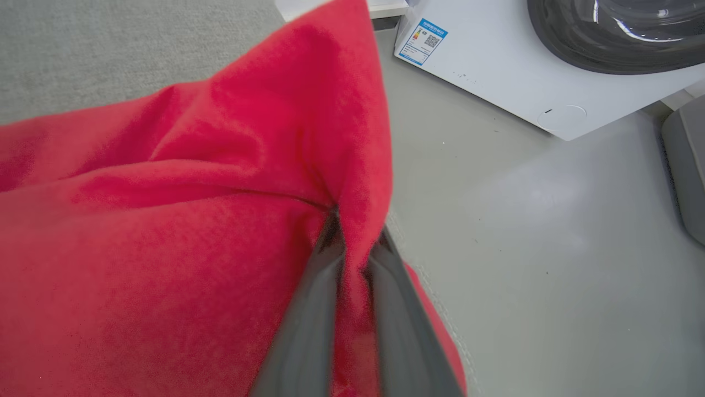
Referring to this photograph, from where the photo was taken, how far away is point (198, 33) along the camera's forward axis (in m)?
0.15

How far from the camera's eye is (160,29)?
144mm

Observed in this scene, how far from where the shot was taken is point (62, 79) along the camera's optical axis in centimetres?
11.4

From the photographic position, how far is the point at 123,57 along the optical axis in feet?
0.42

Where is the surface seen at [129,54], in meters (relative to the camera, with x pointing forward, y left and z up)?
(0.131, 0.112, 0.071)

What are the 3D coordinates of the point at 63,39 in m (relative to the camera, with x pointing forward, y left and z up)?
(0.120, 0.139, 0.075)

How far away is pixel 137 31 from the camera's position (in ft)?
0.45

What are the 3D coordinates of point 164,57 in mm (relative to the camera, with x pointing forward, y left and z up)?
(139, 98, 73)

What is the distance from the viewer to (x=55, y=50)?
11.7 centimetres

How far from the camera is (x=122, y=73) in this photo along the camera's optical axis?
0.13 m

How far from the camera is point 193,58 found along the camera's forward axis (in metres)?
0.15

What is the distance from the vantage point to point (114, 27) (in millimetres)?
133
